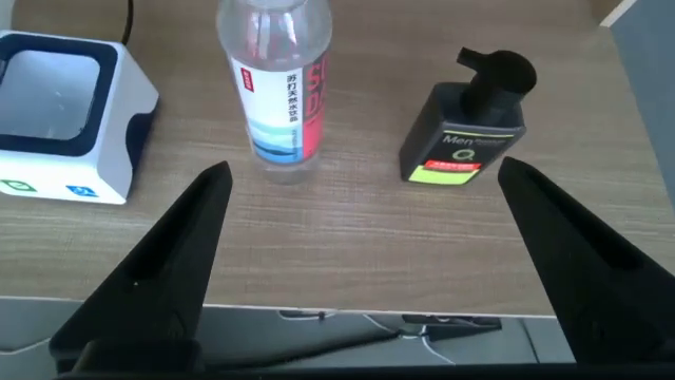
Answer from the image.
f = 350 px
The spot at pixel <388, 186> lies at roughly 0.331 meters from the camera.
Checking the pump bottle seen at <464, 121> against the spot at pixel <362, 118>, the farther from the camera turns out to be the spot at pixel <362, 118>.
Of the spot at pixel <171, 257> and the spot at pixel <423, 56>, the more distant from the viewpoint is the spot at pixel <423, 56>.
